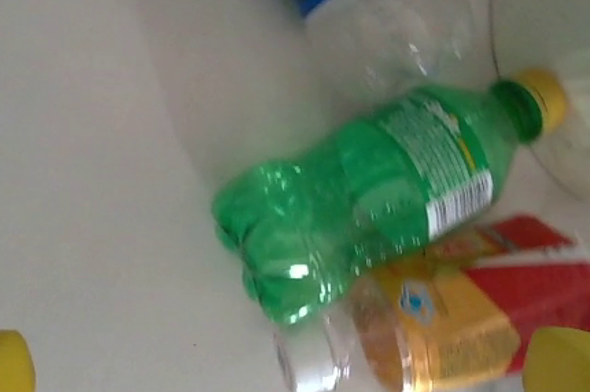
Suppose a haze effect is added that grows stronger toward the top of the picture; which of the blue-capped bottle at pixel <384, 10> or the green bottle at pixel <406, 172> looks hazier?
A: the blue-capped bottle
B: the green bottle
A
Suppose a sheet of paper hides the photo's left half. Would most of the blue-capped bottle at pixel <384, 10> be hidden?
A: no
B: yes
A
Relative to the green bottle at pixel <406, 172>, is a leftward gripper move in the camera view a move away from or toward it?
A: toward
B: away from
B
